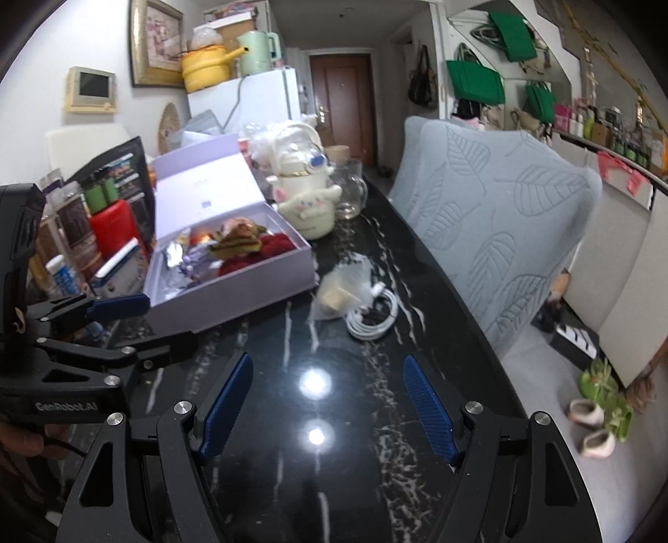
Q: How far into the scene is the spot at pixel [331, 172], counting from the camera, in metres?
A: Roughly 0.400 m
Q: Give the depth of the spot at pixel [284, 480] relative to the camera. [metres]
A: Roughly 0.153 m
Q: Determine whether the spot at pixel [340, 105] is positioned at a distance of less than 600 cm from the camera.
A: Yep
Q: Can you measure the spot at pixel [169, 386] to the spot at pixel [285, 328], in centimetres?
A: Roughly 15.0 cm
